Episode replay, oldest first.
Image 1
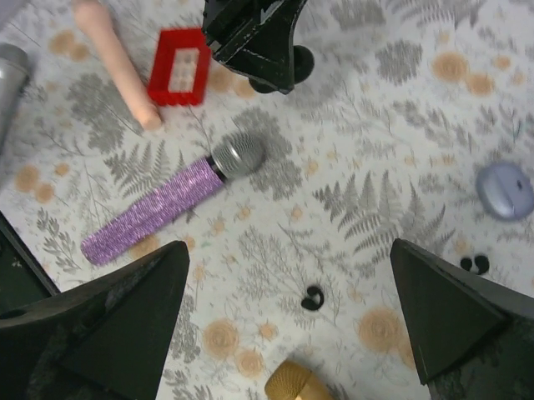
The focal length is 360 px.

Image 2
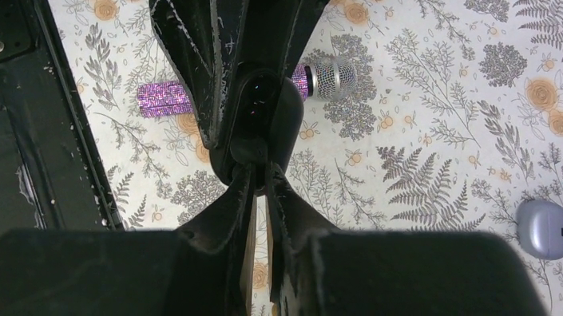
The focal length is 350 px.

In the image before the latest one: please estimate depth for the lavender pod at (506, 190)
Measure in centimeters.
35.7 cm.
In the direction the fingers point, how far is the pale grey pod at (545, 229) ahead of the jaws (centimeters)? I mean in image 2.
7.1 cm.
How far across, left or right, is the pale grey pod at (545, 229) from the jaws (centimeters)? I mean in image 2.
Right by 30.6 cm.
